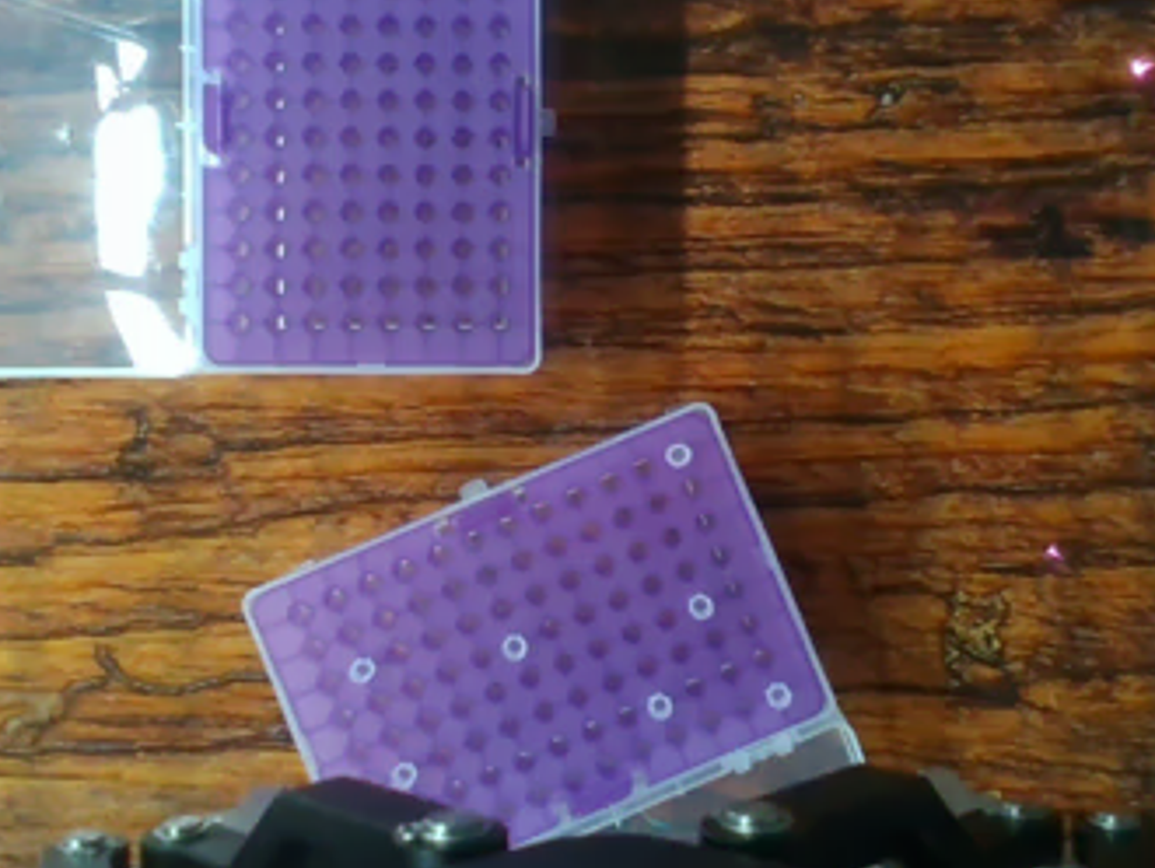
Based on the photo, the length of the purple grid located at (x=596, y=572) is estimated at 12.1cm.
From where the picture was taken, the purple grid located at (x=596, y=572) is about 38.1cm away.
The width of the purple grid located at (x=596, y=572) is 7.9cm.
